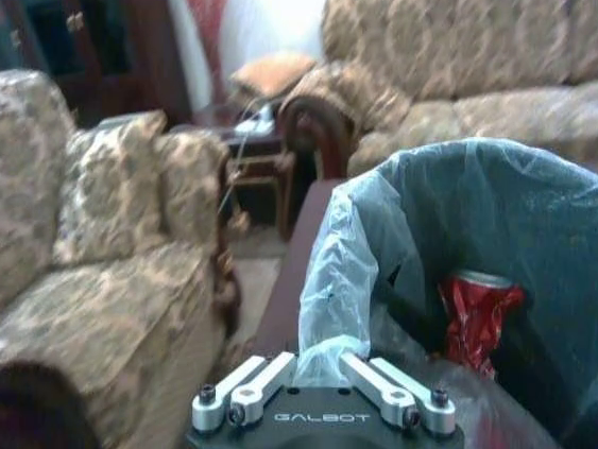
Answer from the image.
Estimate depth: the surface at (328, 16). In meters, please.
about 2.055 m
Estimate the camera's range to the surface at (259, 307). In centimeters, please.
about 171.5 cm
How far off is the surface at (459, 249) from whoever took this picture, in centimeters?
about 28.5 cm
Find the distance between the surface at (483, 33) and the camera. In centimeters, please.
about 188.1 cm
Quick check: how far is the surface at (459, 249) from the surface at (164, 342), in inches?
about 37.3 in
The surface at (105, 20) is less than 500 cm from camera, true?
yes
